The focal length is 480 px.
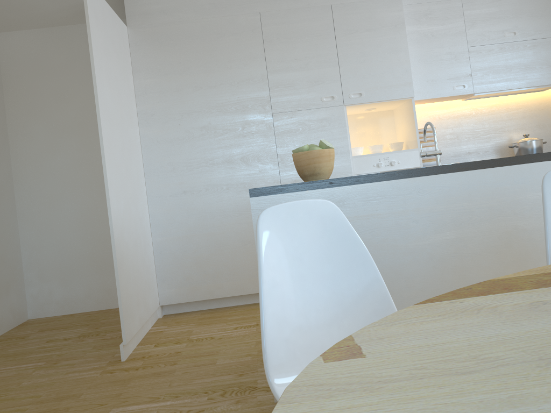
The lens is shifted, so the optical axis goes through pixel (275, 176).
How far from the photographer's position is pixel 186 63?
155 inches

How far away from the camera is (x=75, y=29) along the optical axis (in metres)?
4.51

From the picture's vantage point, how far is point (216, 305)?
3.97 meters

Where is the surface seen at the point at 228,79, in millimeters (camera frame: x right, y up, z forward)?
(-385, 803, 3935)

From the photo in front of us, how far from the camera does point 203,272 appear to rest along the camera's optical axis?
389 centimetres

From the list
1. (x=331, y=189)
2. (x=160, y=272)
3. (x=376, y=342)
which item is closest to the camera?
(x=376, y=342)

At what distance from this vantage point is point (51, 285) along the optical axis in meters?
4.44

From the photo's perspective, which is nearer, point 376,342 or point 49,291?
point 376,342

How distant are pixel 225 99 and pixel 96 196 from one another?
161 cm

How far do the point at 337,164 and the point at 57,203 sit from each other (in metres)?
2.63

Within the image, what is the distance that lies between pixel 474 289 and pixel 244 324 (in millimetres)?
2764

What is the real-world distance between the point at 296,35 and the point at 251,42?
39 centimetres

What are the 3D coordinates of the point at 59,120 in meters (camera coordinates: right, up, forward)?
(-2.03, 0.53, 4.48)

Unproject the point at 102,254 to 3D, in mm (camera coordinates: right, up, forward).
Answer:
(-1621, -733, 4463)

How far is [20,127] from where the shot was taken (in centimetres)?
447

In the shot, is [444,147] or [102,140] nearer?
[102,140]

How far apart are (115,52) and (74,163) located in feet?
4.81

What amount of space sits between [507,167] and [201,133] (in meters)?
2.44

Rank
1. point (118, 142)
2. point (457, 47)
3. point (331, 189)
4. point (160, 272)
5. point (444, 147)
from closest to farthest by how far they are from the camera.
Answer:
point (331, 189) → point (118, 142) → point (160, 272) → point (457, 47) → point (444, 147)

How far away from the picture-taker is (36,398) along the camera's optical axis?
8.14 feet

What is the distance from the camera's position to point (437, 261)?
2.14 metres

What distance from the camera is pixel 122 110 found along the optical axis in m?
3.48

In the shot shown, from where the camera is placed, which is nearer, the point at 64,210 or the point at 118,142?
the point at 118,142
